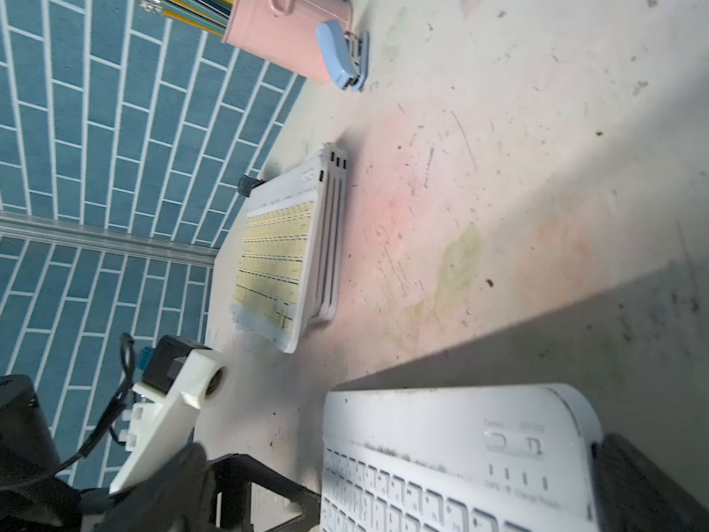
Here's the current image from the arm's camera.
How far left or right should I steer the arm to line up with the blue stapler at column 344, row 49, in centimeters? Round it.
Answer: Left 5 cm
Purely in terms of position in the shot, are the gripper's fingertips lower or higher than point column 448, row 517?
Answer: Higher
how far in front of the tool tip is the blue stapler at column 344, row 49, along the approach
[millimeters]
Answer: 337 mm
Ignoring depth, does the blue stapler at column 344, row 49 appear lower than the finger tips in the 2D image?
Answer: No
